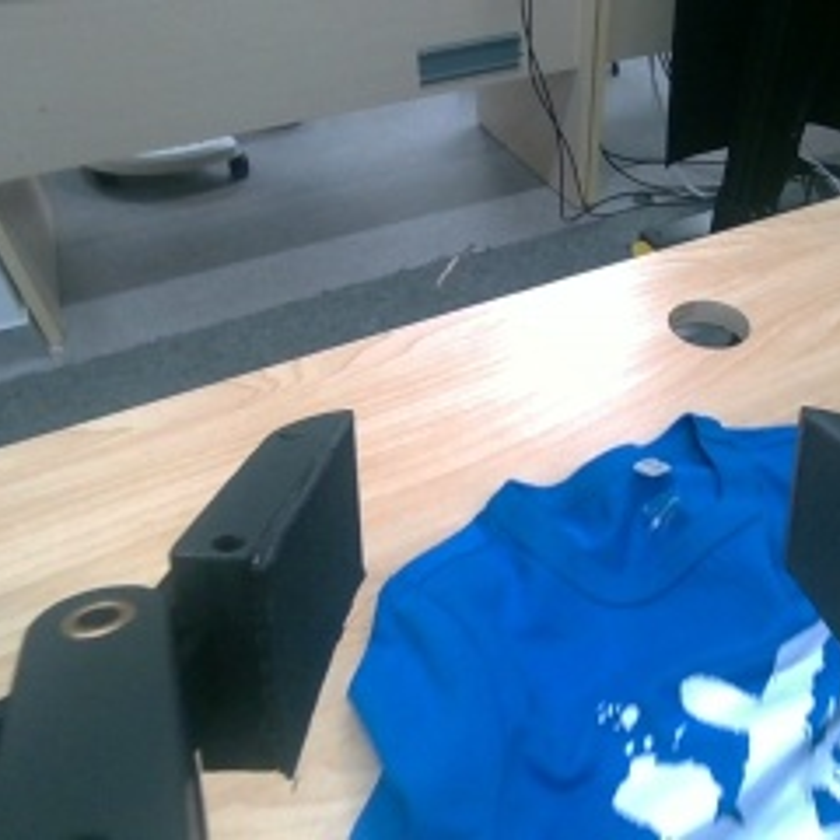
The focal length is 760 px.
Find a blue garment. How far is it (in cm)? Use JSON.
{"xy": [614, 691], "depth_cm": 28.2}
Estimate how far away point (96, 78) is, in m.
1.165
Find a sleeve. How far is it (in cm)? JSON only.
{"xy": [421, 691], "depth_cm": 27.0}
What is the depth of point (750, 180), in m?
1.499
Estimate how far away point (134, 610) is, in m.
0.067
